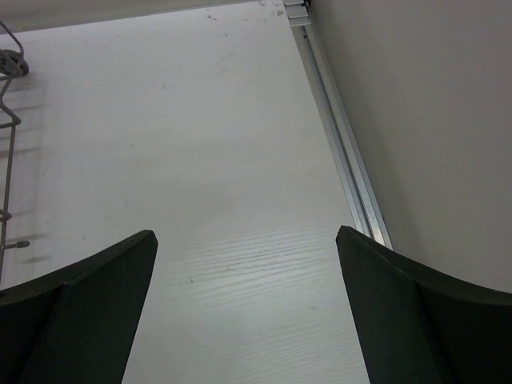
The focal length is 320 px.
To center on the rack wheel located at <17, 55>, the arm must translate left.
